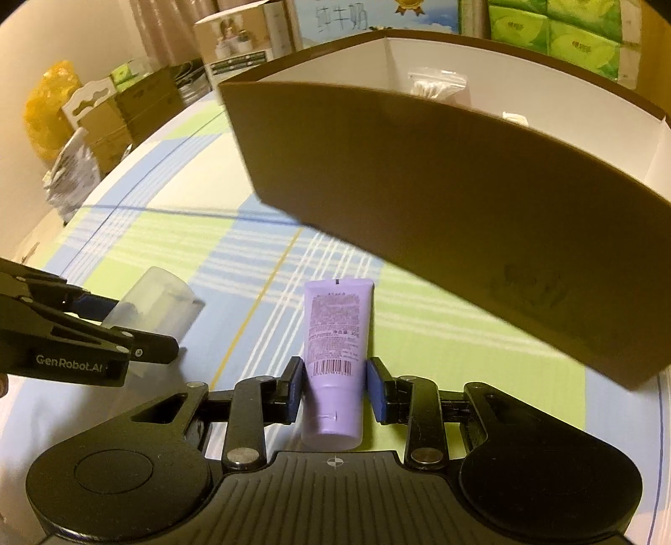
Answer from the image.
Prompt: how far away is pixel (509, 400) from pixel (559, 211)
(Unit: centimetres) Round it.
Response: 8 cm

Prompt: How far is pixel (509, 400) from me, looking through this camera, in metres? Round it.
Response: 0.08 m

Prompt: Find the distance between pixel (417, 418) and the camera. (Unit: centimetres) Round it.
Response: 7 cm

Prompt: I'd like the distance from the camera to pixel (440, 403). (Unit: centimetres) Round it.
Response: 8 cm

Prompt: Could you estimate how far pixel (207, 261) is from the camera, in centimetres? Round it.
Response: 25 cm

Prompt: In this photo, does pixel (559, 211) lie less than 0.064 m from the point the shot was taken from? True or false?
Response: False

